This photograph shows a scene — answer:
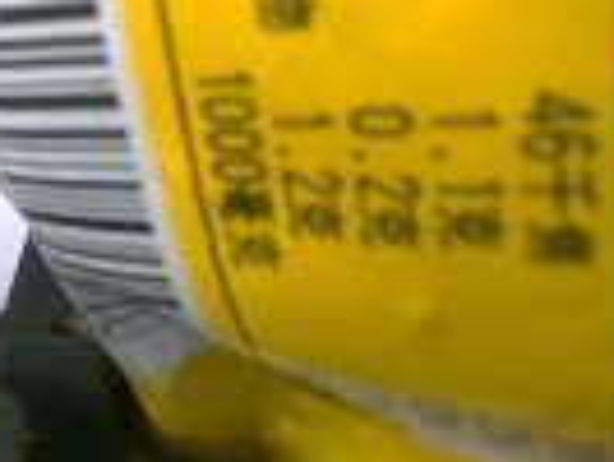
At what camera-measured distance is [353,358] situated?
0.216 ft

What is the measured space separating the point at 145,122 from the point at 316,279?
0.59 inches

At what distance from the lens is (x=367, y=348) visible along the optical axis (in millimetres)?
65

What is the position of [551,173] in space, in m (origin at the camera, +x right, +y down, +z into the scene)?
(0.013, -0.003, 0.055)

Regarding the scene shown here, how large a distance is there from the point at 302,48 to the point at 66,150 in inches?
0.77

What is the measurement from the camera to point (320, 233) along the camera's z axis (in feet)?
0.20

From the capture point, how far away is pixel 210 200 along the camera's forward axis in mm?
64

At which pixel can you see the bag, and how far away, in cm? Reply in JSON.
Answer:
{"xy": [496, 71], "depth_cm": 5.6}

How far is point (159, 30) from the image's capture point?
61 millimetres

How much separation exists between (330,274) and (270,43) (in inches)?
0.57

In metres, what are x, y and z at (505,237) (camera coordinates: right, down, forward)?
(0.011, 0.000, 0.057)

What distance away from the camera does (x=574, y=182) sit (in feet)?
0.18

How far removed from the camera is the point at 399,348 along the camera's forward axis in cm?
6.3

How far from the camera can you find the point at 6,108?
68 millimetres
